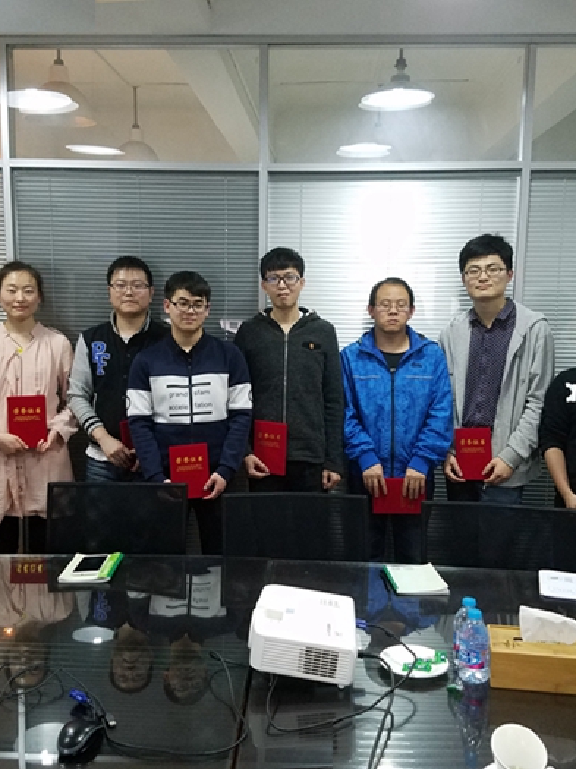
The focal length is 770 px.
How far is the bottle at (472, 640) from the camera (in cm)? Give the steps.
Endpoints: (471, 605), (473, 684)
Real size ≈ 17.4 cm
Apparent size = √((473 − 471)² + (684 − 605)²) = 79 px
Depth = focal length × real size / apparent size = 770 × 17.4 / 79 = 169.6 cm
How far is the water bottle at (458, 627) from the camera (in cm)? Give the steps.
Endpoints: (470, 596), (454, 666)
Real size ≈ 16.4 cm
Apparent size = √((470 − 454)² + (666 − 596)²) = 72 px
Depth = focal length × real size / apparent size = 770 × 16.4 / 72 = 175.4 cm
